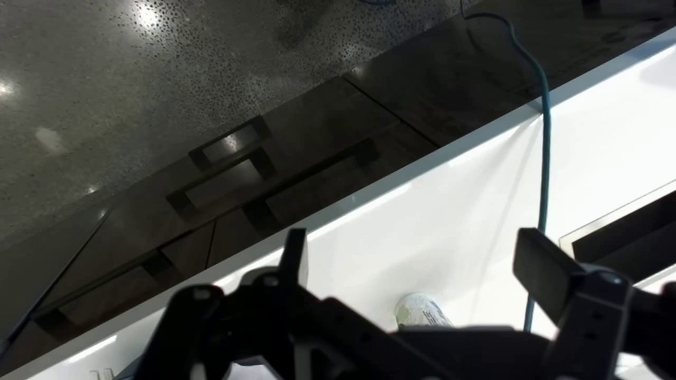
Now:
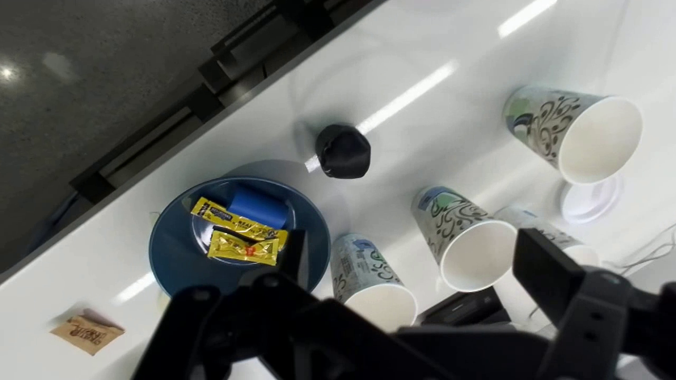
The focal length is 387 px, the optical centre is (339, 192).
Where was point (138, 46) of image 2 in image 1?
[126, 130]
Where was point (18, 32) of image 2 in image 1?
[17, 108]
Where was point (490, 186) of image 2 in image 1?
hidden
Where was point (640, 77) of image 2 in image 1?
[508, 290]
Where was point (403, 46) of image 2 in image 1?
[310, 266]
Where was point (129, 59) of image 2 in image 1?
[116, 140]
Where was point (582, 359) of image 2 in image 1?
on the gripper
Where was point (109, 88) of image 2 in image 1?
[93, 162]
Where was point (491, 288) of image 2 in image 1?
out of view
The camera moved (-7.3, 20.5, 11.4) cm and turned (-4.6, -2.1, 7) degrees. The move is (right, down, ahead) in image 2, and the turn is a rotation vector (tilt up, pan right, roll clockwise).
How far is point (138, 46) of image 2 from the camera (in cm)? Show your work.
Same point in image 1: (126, 130)
Lens distortion: small
With the camera's turn undone = (126, 130) rotated by (4.6, 2.1, -7) degrees = (134, 125)
Parallax in y = 125 - 46 = 79 px
Pixels from centre = 125 - 192 = -67 px
Depth = (focal length * move down - pixels from centre * move ahead) / parallax = (387 * 20.5 - (-67) * 11.4) / 79 = (7933.5 - (-763.8)) / 79 = 8697.3 / 79 = 110.1 cm
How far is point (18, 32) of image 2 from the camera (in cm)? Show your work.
Same point in image 1: (17, 108)
Lens distortion: small
With the camera's turn undone = (17, 108) rotated by (4.6, 2.1, -7) degrees = (26, 117)
Parallax in y = 117 - 32 = 85 px
Pixels from centre = 117 - 192 = -75 px
Depth = (focal length * move down - pixels from centre * move ahead) / parallax = (387 * 20.5 - (-75) * 11.4) / 85 = (7933.5 - (-855)) / 85 = 8788.5 / 85 = 103.4 cm
